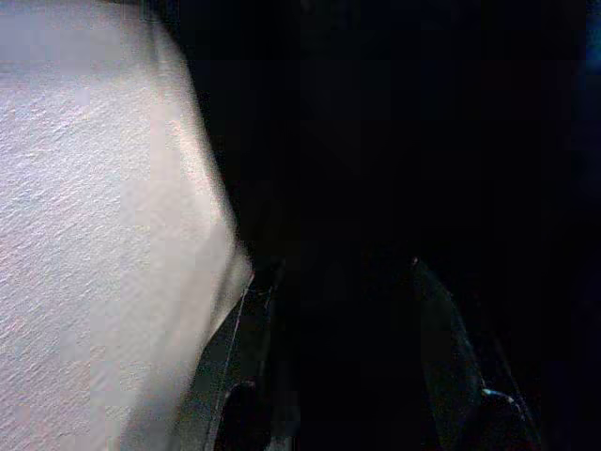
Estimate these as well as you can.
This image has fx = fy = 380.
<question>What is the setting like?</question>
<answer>A very dark space beside a pale, textured surface</answer>
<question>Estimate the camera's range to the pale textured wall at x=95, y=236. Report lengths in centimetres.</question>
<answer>38.2 cm</answer>
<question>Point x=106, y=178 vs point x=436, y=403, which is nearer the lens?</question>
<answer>point x=436, y=403</answer>
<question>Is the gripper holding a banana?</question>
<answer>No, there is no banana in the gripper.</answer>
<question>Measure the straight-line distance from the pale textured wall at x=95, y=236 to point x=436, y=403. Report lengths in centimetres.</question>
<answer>38.5 cm</answer>
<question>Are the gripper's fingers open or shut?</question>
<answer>The gripper's fingers are open.</answer>
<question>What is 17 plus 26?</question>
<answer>It's 43</answer>
